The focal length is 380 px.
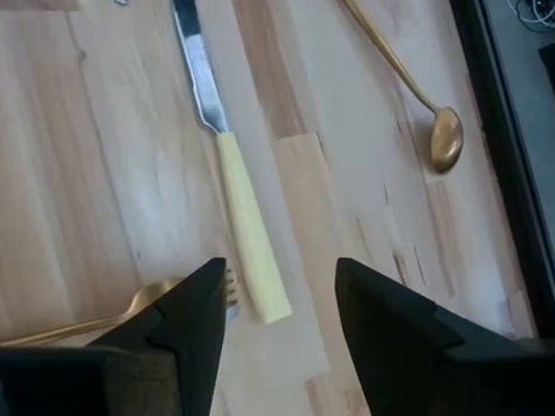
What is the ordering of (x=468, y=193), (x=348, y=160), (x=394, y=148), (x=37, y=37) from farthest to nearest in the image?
(x=468, y=193) → (x=394, y=148) → (x=348, y=160) → (x=37, y=37)

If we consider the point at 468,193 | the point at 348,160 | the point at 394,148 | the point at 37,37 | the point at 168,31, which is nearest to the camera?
the point at 37,37

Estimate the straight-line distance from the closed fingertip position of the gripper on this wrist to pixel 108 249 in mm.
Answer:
113

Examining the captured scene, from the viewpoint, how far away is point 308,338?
0.763 feet

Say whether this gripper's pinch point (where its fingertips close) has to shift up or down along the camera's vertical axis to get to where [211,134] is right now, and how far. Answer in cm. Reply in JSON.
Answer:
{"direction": "up", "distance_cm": 6.2}

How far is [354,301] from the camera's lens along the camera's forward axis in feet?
0.31

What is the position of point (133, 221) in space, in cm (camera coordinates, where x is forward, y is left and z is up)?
(18.9, 7.4, -0.7)

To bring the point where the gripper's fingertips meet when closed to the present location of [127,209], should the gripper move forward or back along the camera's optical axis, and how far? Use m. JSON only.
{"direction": "forward", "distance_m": 0.079}

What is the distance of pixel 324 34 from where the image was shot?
0.896 feet

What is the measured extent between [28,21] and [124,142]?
0.07 meters

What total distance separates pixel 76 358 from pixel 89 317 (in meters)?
0.16

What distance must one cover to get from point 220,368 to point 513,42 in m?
2.49

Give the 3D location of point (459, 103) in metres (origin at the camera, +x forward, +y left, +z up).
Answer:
(0.342, -0.160, 0.092)

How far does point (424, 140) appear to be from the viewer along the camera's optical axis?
0.31 meters

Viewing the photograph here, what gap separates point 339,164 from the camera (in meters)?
0.26

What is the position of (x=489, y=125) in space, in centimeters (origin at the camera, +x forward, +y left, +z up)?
(35.3, -19.1, 7.5)

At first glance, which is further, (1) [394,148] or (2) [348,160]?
(1) [394,148]

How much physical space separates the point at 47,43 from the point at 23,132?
4.8 centimetres

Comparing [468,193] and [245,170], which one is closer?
[245,170]

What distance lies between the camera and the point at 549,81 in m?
2.23

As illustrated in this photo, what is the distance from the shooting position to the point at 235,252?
215 mm

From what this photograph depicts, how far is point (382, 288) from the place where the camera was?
0.09 meters

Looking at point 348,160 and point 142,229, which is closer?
point 142,229

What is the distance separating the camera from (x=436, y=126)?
303 millimetres

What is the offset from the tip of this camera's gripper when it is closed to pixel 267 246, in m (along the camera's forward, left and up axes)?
(0.115, 0.009, -0.004)

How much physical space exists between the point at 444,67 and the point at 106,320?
33.2cm

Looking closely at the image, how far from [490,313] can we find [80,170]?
0.33m
